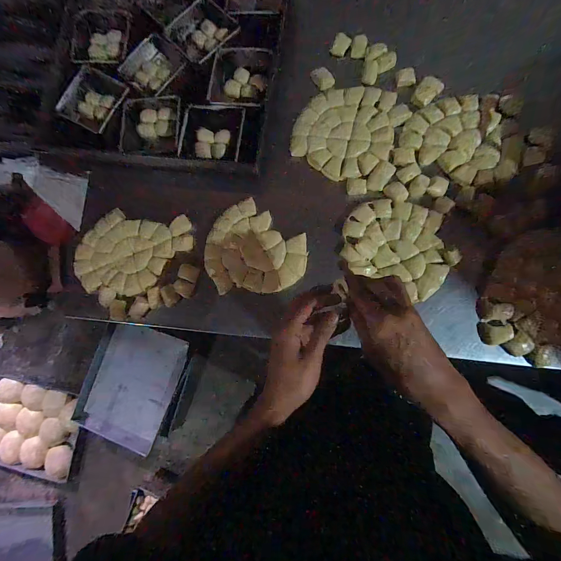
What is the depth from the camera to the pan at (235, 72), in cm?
57.9
